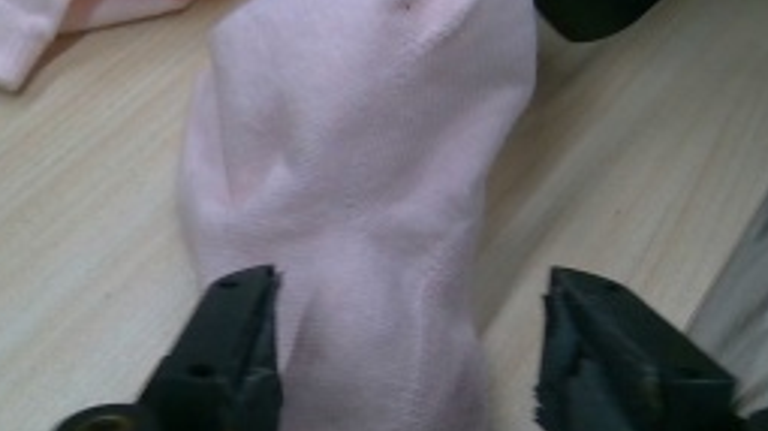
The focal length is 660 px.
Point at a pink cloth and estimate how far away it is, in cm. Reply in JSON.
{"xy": [365, 85], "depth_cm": 10.5}
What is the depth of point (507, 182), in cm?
15.2
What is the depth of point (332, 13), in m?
0.105
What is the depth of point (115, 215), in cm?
14.9
